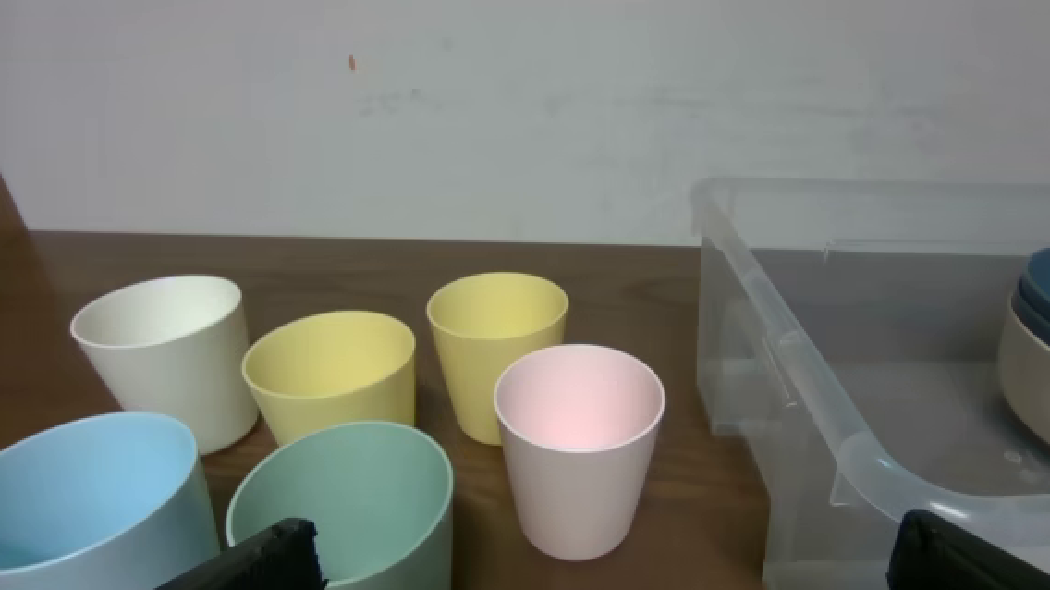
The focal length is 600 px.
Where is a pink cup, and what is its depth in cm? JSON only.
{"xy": [579, 391], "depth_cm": 30.4}
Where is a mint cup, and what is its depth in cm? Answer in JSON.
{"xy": [361, 479], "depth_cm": 25.3}
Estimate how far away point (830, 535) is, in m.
0.200
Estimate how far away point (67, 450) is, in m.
0.238
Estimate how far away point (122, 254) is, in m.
0.552
